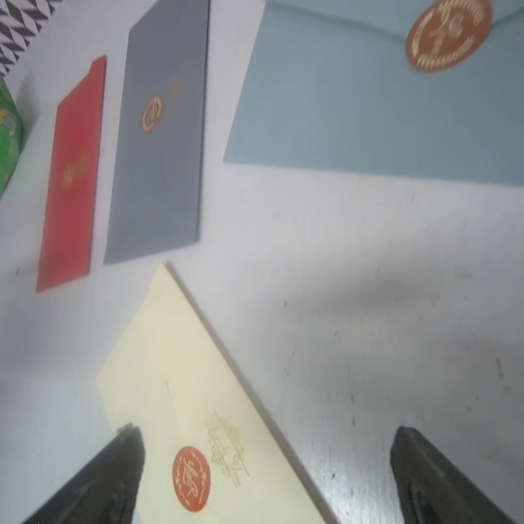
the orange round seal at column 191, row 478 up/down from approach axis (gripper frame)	7.6 centimeters down.
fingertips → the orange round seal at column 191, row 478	8.9 centimeters.
